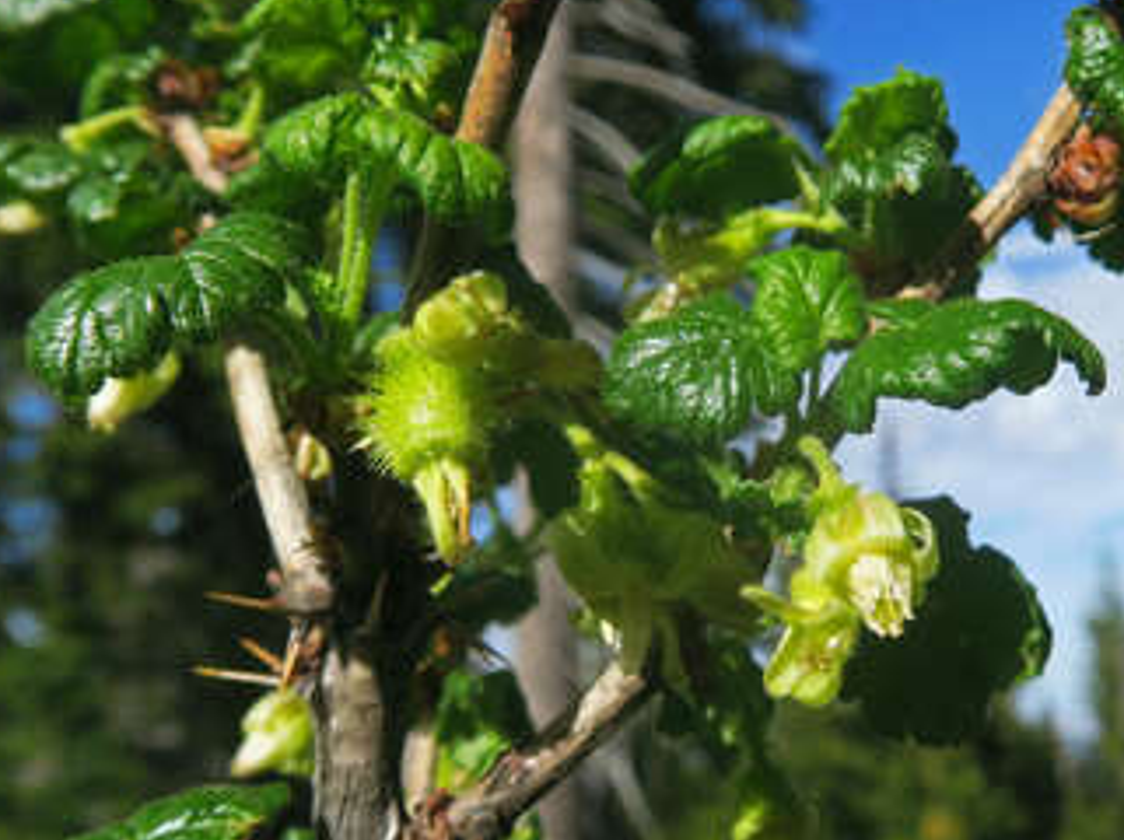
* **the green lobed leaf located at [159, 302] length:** 16 mm
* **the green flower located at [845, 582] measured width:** 9 mm
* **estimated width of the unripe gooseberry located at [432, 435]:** 7 mm
